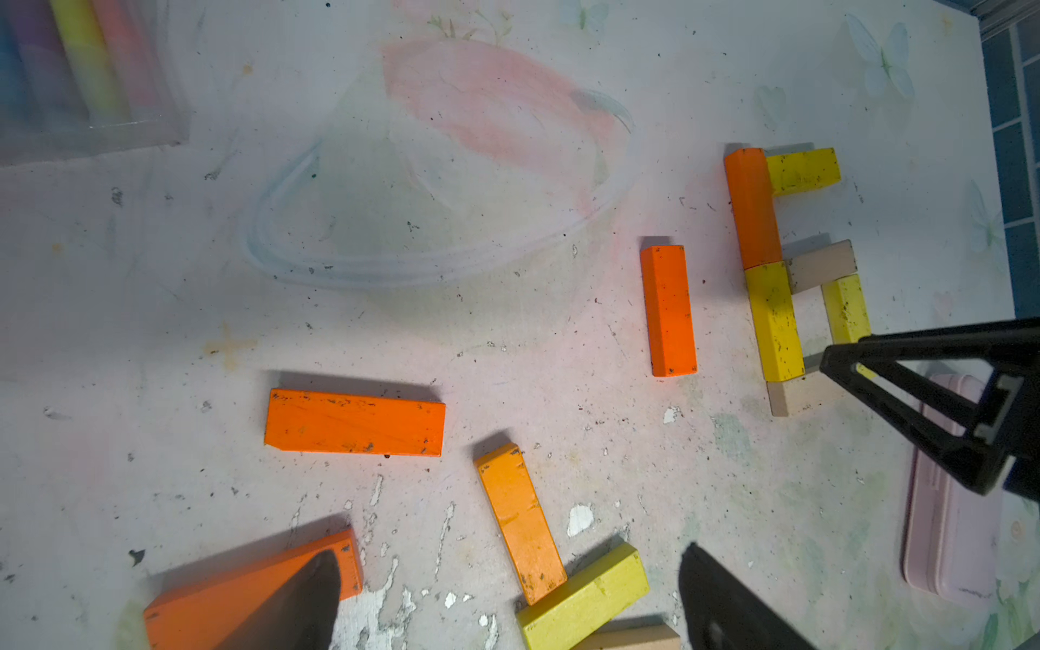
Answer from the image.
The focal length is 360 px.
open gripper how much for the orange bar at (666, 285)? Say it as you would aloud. three centimetres
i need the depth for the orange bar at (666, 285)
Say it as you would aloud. twenty-six centimetres
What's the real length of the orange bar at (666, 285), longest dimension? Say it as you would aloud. nine centimetres
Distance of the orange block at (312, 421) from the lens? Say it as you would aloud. nineteen centimetres
